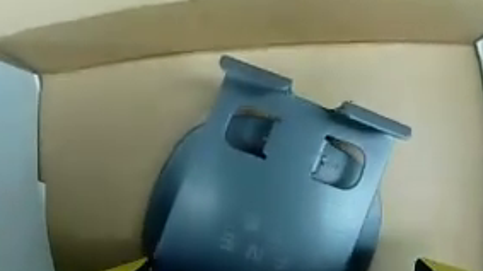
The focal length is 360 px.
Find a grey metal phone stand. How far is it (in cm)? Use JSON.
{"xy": [261, 224], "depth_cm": 11.7}
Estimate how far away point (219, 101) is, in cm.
11.9
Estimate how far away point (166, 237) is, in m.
0.11
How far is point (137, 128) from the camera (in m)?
0.13
